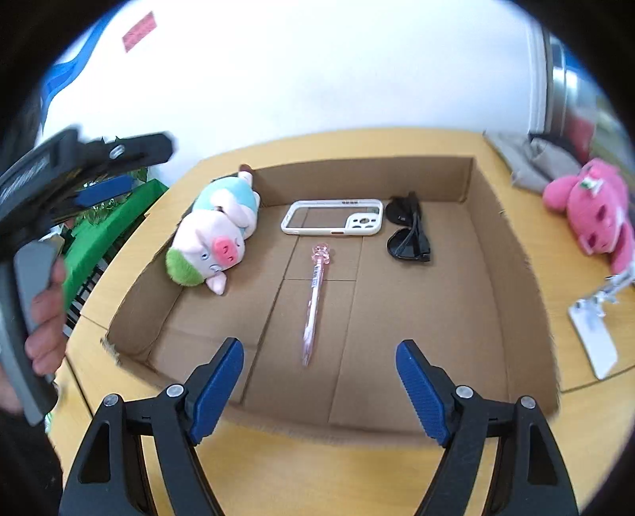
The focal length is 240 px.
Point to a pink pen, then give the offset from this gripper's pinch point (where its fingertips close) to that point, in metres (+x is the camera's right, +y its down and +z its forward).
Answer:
(314,302), offset (-0.007, -0.006, 0.137)

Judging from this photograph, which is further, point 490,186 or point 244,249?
point 244,249

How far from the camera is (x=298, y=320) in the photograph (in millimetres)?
263

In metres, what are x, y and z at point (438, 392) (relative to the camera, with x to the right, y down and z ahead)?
(0.042, 0.042, 0.072)

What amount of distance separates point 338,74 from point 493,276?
0.723 meters

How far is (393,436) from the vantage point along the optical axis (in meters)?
0.163

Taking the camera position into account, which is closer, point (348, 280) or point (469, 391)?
point (469, 391)

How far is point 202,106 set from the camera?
69.5 cm

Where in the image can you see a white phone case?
[333,217]

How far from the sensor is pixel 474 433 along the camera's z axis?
0.050m

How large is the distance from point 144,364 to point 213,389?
279 mm

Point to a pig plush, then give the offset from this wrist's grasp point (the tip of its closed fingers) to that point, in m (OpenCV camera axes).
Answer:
(214,234), offset (-0.130, -0.086, 0.151)

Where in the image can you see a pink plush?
(591, 206)

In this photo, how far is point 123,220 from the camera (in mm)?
856

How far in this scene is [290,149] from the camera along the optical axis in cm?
66.9

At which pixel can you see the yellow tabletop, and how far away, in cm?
[357,468], 15.6 cm

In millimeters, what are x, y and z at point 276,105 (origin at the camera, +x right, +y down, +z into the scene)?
(-149, -581, 682)

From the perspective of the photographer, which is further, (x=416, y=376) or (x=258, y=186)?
(x=258, y=186)

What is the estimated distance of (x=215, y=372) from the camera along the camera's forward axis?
3.27 inches

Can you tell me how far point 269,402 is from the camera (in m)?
0.208

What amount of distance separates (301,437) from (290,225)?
1.013 feet

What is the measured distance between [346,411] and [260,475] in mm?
104
